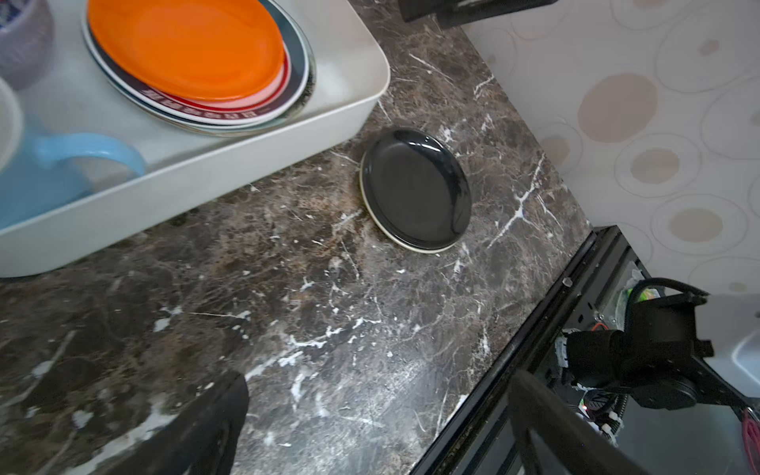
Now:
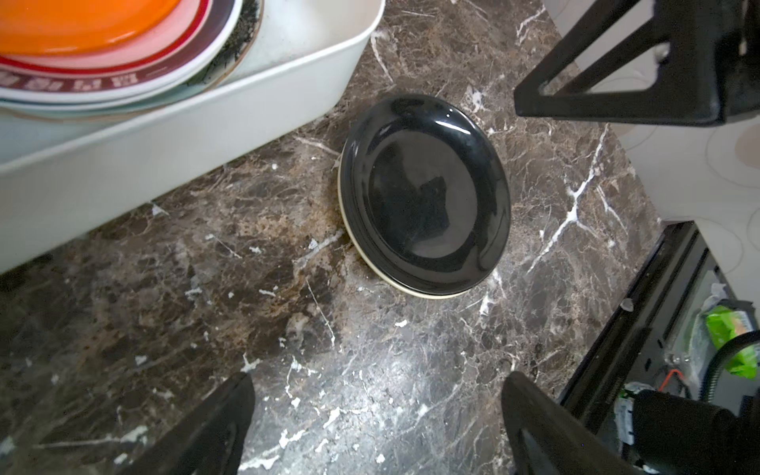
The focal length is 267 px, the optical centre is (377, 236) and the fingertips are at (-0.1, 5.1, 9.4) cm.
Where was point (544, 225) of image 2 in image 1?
[498, 218]
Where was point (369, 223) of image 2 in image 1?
[380, 203]
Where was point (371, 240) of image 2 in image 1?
[382, 213]
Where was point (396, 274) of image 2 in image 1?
[398, 234]
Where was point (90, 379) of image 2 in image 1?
[220, 279]
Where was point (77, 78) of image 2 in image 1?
[225, 113]
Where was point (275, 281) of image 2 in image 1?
[321, 236]
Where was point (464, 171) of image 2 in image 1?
[439, 175]
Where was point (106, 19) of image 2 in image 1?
[240, 82]
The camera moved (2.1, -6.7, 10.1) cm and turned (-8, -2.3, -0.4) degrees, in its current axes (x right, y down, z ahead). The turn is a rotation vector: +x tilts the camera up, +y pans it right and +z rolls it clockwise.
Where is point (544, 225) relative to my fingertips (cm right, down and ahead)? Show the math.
In image 1: (498, 218)
Lens distortion: small
With the camera's turn undone = (498, 218) rotated by (8, 2.3, 0.4) degrees = (514, 180)
Shift in y = 180 - 225 = -45 px
Pixels from centre = 180 - 236 = -56 px
Depth = (focal length * move down - pixels from centre * move ahead) / shift = (267 * (-6.7) - (-56) * 10.1) / (-45) = (-1788.9 - (-565.6)) / (-45) = -1223.3 / (-45) = 27.2 cm
Right of the camera: about 17.2 cm
Down from the camera: about -1.0 cm
Offset = (right, down, depth) - fingertips = (17.2, -1.0, 27.2) - (-0.1, 5.1, 9.4) = (17.3, -6.1, 17.8) cm
Between the fingers? no
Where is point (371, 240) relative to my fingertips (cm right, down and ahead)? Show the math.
In image 1: (382, 213)
Lens distortion: small
With the camera's turn undone = (382, 213) rotated by (8, 2.3, 0.4) degrees = (393, 175)
Shift in y = 175 - 240 = -65 px
Pixels from centre = 175 - 236 = -61 px
Depth = (focal length * move down - pixels from centre * move ahead) / shift = (267 * (-6.7) - (-61) * 10.1) / (-65) = (-1788.9 - (-616.1)) / (-65) = -1172.8 / (-65) = 18.0 cm
Right of the camera = (x - centre x) * depth / focal length = (371 - 377) * 18.0 / 267 = -0.4 cm
Down from the camera = (y - centre y) * depth / focal length = (240 - 236) * 18.0 / 267 = 0.3 cm
Offset = (right, down, depth) - fingertips = (-0.4, 0.3, 18.0) - (-0.1, 5.1, 9.4) = (-0.3, -4.8, 8.6) cm
Between the fingers? no
